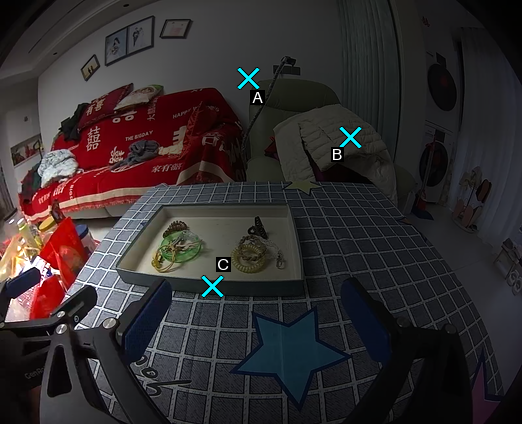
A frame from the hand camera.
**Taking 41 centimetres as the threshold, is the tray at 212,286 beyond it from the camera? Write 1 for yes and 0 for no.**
0

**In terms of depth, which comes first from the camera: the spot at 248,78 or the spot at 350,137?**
The spot at 350,137 is closest.

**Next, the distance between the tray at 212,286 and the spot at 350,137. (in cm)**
Straight line: 77.5 centimetres.

